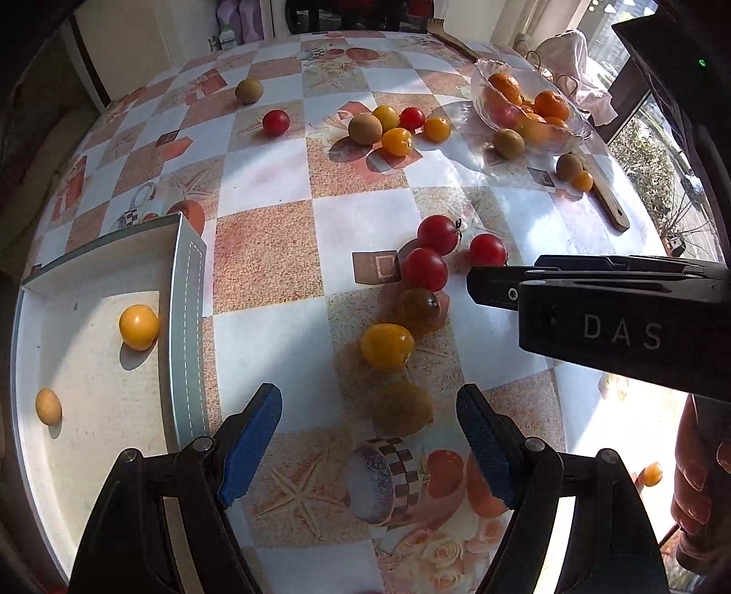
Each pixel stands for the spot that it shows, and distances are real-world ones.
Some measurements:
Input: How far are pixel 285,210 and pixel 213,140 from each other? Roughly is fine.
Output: Around 0.12 m, point to point.
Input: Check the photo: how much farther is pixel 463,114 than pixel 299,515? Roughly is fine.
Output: Approximately 0.10 m.
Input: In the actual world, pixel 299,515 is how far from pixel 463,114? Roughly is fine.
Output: I'd say 0.33 m.
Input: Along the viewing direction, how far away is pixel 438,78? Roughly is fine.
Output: 0.23 m, roughly.
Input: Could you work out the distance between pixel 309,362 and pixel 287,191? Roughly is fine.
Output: About 0.11 m apart.
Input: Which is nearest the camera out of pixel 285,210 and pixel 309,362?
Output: Pixel 309,362 is in front.
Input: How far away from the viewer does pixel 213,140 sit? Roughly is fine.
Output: About 0.18 m from the camera.
